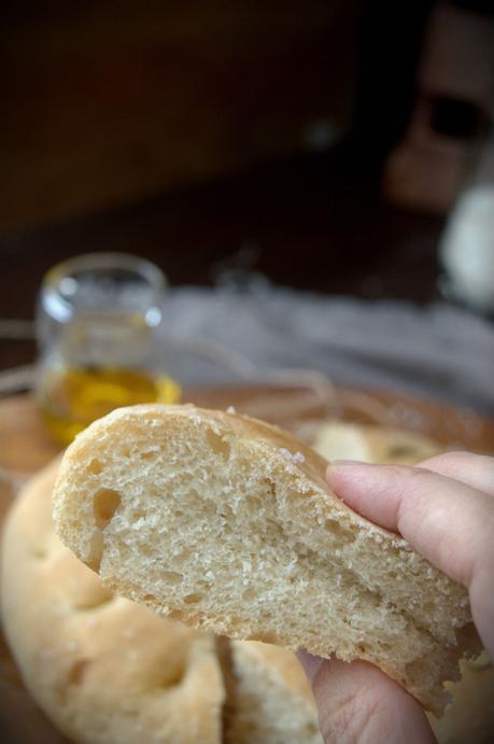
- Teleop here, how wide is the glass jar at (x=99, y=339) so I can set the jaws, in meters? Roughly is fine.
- 0.06 metres
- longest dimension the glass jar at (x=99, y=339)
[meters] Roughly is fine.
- 0.09 metres
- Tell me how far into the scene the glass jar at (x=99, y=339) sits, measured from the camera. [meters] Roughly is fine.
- 0.63 metres
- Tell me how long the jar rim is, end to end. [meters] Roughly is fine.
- 0.06 metres
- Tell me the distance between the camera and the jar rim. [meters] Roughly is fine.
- 0.68 metres
